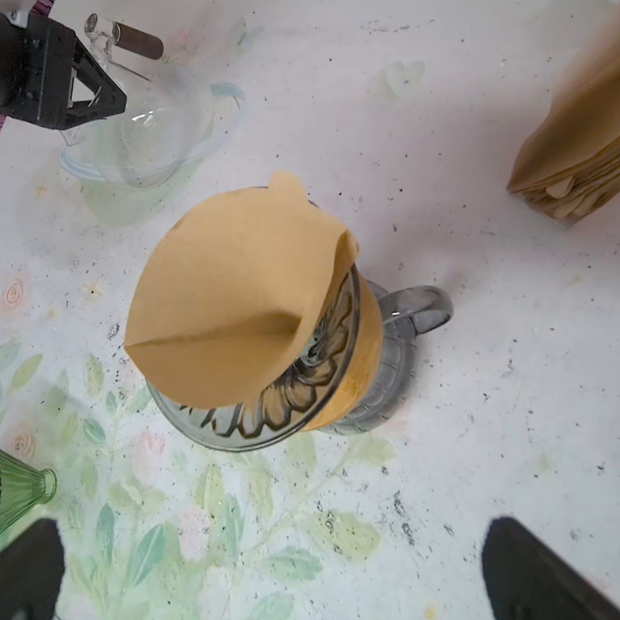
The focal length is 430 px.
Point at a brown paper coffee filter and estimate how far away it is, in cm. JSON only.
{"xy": [248, 267], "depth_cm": 21.6}
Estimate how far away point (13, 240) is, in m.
0.577
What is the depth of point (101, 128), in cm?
55.1
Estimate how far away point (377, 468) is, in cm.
31.5
